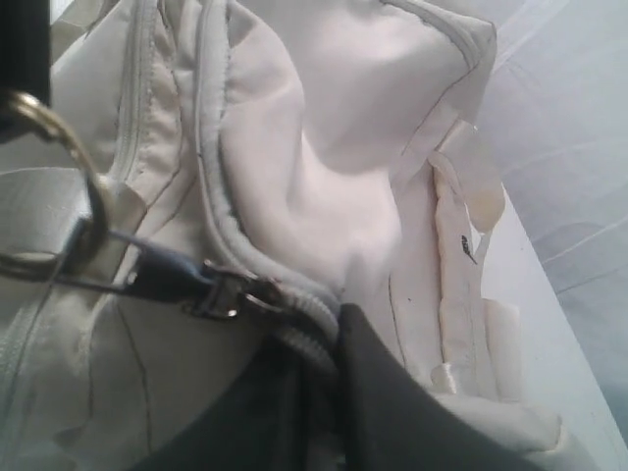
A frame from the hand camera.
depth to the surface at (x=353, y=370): 9 cm.
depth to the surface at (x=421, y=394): 8 cm.
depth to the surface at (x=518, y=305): 59 cm.
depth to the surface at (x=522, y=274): 63 cm.
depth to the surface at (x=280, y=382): 8 cm.
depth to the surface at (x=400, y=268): 36 cm.
